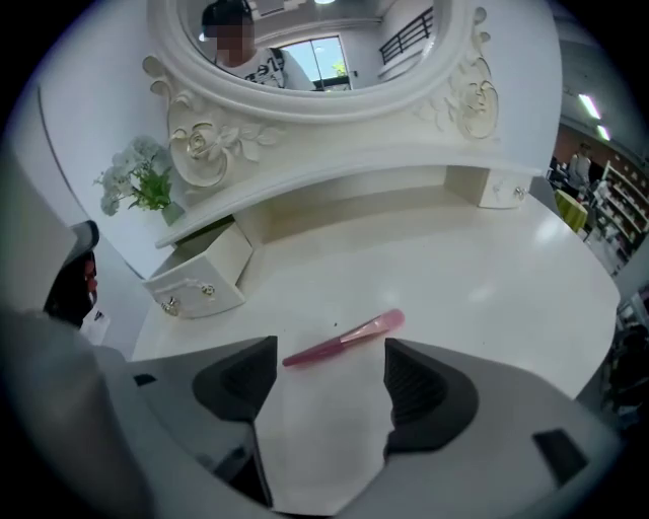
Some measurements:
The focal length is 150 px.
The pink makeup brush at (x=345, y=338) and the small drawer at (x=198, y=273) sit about 15.2 centimetres from each other.
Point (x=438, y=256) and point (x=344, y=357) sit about 14.9 centimetres from each other.
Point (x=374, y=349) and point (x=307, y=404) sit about 6.9 centimetres from each other.
